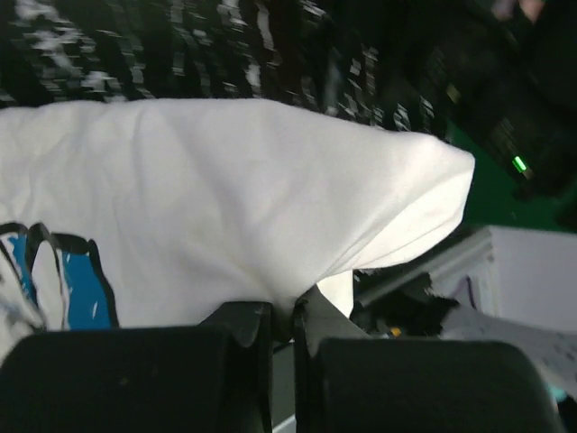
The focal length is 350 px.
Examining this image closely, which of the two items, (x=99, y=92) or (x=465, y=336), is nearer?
(x=99, y=92)

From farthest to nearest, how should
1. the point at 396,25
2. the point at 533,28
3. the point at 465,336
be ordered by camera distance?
the point at 465,336 > the point at 396,25 > the point at 533,28

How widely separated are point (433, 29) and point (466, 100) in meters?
0.046

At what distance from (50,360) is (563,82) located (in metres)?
0.205

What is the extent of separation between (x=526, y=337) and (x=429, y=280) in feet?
0.953

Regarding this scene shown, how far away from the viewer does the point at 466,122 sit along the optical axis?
0.680 feet

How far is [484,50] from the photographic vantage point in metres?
0.186

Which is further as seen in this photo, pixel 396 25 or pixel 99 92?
pixel 99 92

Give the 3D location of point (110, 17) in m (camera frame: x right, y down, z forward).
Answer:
(-0.201, -0.227, 0.390)

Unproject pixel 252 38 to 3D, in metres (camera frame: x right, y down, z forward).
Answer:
(-0.050, -0.245, 0.472)

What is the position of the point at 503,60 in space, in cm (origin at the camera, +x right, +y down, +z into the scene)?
(11.1, -8.2, 18.0)

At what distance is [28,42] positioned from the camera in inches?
14.09

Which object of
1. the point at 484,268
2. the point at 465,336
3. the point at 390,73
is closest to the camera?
the point at 390,73

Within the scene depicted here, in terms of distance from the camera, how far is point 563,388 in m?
0.345

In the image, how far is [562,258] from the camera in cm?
68.6

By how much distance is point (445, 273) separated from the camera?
724 mm

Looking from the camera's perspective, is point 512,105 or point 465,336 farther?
point 465,336

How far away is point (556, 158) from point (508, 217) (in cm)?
55.8

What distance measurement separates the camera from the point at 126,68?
403mm

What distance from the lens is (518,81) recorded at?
0.576 ft

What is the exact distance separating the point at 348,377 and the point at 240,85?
19.07 inches

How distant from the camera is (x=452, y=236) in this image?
72.1 cm

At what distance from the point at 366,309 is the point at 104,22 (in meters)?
0.564
